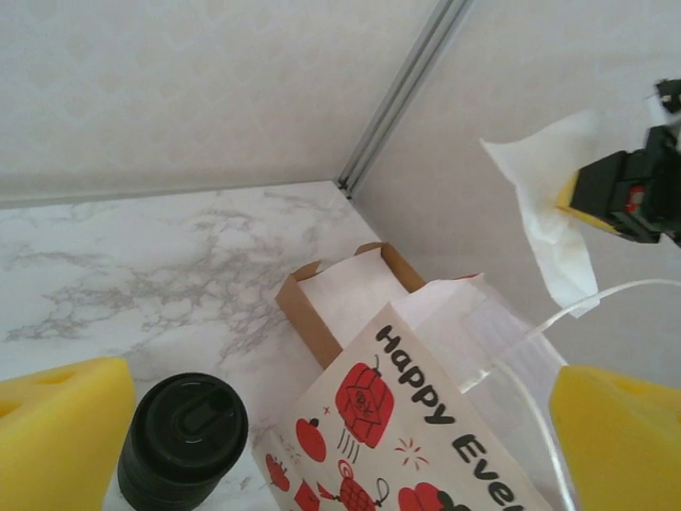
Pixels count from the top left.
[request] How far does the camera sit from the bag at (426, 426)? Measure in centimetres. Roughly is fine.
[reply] The camera is 25 cm from the bag at (426, 426).
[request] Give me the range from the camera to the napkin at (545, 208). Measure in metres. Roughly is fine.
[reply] Roughly 0.37 m from the viewpoint.
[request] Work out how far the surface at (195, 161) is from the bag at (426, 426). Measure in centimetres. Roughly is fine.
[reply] Just about 51 cm.
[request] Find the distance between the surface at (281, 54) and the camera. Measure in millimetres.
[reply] Its depth is about 557 mm.
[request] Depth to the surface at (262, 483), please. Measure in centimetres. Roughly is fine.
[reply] Its depth is about 40 cm.
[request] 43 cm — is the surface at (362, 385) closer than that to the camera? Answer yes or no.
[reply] yes
